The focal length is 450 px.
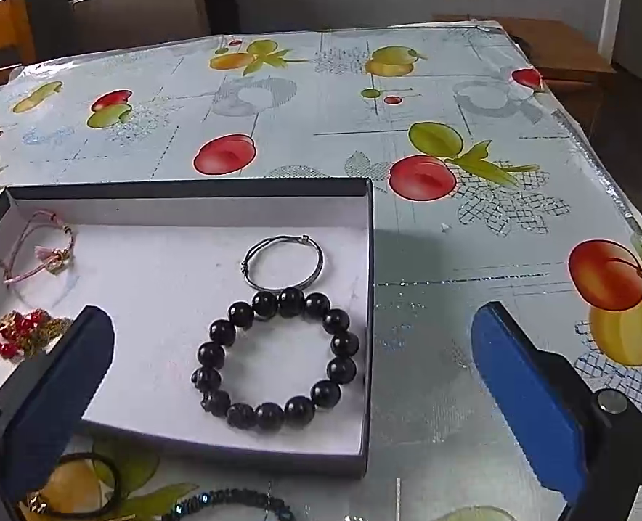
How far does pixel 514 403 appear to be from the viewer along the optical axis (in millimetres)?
91

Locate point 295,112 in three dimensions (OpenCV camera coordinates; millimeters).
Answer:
(-23, -140, 406)

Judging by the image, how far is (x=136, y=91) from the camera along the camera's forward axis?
477mm

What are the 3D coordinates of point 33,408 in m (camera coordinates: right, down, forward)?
(-0.053, 0.031, 0.069)

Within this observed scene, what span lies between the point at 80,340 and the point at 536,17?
5.163 ft

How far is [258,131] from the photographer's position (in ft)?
1.272

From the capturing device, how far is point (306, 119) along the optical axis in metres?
0.396

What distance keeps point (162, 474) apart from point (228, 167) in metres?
0.247

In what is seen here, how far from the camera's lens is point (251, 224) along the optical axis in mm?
300

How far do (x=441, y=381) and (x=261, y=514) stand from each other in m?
0.110

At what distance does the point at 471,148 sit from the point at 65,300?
0.331 metres

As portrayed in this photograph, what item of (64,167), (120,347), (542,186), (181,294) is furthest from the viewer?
(64,167)

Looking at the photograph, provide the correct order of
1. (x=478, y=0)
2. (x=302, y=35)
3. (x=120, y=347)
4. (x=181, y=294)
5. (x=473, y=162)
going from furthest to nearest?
(x=478, y=0)
(x=302, y=35)
(x=473, y=162)
(x=181, y=294)
(x=120, y=347)

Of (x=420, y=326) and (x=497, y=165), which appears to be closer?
(x=420, y=326)

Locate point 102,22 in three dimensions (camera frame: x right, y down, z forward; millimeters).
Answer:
(-577, -613, 950)

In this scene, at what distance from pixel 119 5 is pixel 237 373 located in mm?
1090

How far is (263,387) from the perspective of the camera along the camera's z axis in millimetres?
224

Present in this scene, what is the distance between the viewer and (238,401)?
0.719 ft

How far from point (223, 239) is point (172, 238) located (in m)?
0.038

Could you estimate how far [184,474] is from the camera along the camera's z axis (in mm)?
196

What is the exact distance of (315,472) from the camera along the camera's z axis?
18.1 cm

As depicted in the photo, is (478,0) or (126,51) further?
(478,0)

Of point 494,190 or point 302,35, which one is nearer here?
point 494,190
